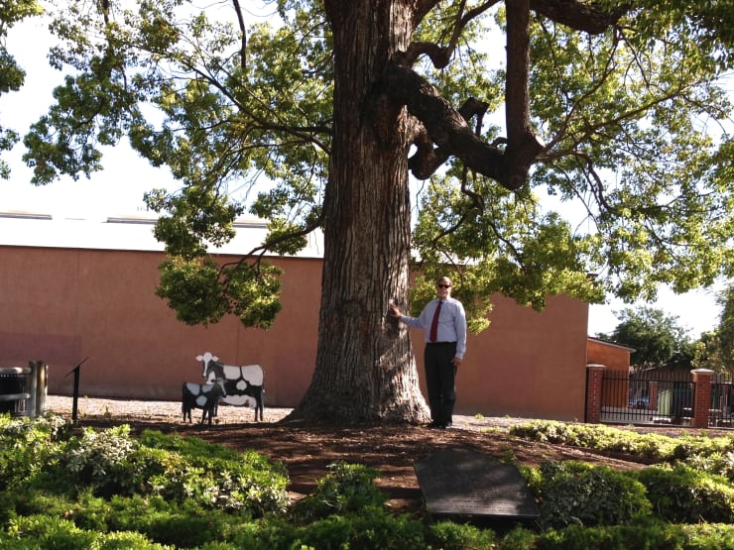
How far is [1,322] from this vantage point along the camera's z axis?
2257 centimetres

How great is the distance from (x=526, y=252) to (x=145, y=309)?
36.0 ft

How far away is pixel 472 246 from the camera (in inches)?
598

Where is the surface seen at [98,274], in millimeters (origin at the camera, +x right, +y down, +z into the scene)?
(-6861, -26, 22487)

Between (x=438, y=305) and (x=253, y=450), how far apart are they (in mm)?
2962

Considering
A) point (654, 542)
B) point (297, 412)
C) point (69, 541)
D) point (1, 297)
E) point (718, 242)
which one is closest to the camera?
point (69, 541)

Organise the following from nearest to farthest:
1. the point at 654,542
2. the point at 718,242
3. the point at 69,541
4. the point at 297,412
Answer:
the point at 69,541 → the point at 654,542 → the point at 297,412 → the point at 718,242

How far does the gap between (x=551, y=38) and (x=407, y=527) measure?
11.3 meters

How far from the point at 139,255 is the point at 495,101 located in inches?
408

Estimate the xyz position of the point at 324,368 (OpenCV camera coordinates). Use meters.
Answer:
(-0.47, 1.04, 9.88)

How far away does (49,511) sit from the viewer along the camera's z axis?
5.39 metres

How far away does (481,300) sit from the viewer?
1715cm

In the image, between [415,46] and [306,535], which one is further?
[415,46]

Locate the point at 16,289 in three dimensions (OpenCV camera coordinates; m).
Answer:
(-9.05, 0.38, 22.67)

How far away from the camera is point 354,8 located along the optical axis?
10491 millimetres

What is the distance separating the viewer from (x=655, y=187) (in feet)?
49.6

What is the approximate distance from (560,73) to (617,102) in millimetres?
1247

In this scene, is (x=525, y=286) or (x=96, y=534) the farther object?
(x=525, y=286)

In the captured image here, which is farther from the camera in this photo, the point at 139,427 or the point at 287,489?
the point at 139,427

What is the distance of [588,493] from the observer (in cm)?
635

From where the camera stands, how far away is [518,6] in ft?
29.8

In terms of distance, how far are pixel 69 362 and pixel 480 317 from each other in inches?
439

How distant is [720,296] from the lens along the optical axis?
128 ft
